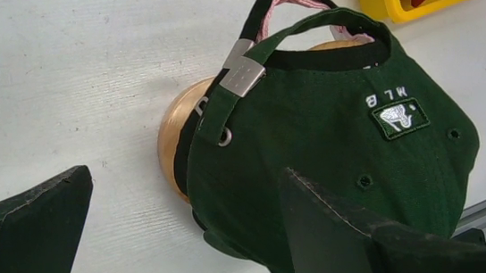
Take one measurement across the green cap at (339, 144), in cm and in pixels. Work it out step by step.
Physical span: about 15.1 cm
Endpoints: (194, 211), (447, 95)
Span in the image = sqrt((447 - 194)^2 + (211 - 95)^2) = 278 px
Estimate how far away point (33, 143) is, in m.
0.344
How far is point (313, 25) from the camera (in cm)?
20.0
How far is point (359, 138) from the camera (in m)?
0.164
